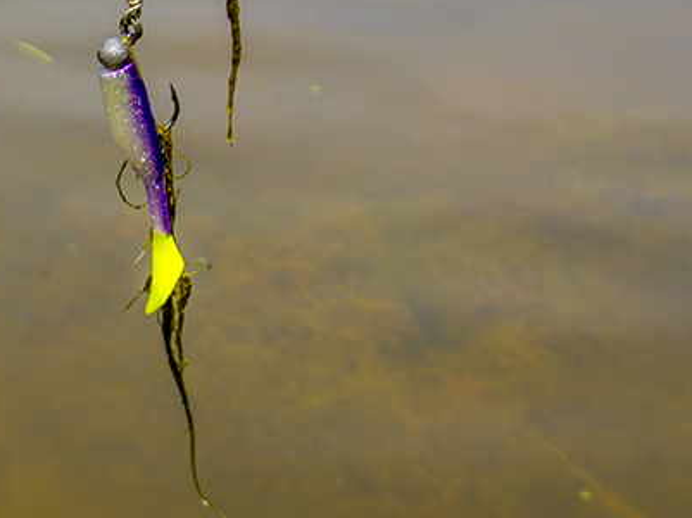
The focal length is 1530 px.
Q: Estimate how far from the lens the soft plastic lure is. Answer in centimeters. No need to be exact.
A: 41
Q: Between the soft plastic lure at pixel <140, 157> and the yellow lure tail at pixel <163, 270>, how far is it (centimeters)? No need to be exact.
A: 3
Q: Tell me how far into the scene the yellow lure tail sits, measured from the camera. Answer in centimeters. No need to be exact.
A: 43
